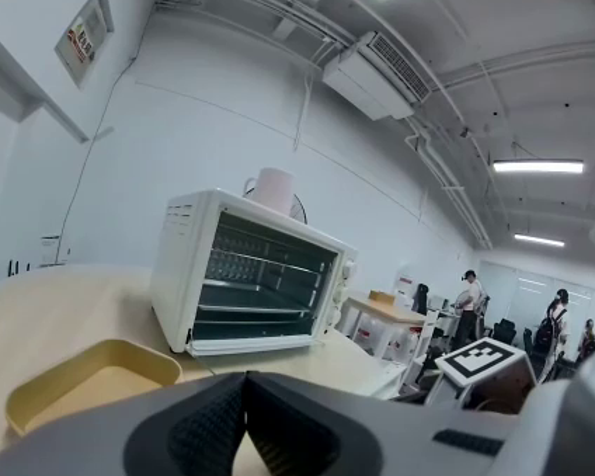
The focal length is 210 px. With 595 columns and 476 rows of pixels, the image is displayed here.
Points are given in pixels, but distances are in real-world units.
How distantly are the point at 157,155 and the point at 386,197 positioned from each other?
277.8 centimetres

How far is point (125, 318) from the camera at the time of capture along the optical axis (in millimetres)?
310

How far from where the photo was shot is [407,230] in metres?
3.31

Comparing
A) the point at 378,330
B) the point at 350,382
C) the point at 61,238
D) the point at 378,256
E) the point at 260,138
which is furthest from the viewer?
the point at 378,256

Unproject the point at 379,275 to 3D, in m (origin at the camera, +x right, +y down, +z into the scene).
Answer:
(1.177, 0.510, 3.015)

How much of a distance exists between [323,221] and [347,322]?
1.38m

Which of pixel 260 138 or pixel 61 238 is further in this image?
pixel 260 138

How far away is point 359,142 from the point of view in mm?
2668

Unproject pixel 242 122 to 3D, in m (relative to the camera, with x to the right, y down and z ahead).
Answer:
(-0.466, -1.088, 1.853)

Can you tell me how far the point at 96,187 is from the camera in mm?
1183

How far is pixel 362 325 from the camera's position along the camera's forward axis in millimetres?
2725

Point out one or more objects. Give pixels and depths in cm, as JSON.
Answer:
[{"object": "tray", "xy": [94, 382], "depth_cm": 12.8}]

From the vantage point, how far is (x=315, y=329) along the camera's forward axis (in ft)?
1.65

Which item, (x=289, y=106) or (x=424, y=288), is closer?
(x=289, y=106)

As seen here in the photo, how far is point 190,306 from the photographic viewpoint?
0.882ft

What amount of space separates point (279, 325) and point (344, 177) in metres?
2.32

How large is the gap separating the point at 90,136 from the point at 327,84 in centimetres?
248.8

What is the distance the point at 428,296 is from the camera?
12.994 feet
